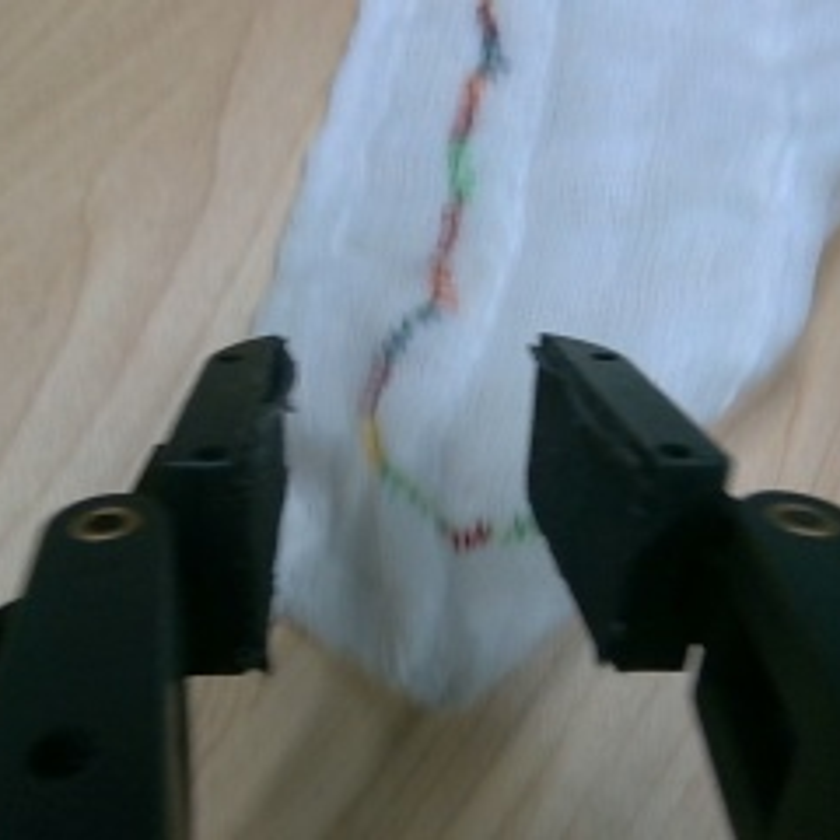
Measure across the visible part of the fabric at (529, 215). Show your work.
Actual span ~ 10.5 cm
Edges: (339, 77), (755, 380)
Apparent span = sqrt((755 - 339)**2 + (380 - 77)**2) = 515 px
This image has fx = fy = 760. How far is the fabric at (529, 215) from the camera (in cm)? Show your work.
Distance = focal length * actual span / apparent span = 760 * 10.5 / 515 = 15.5 cm
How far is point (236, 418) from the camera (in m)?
0.085
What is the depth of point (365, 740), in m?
0.117
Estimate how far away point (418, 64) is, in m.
0.165
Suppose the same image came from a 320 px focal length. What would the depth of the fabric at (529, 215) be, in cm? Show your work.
Distance = focal length * actual span / apparent span = 320 * 10.5 / 515 = 6.5 cm
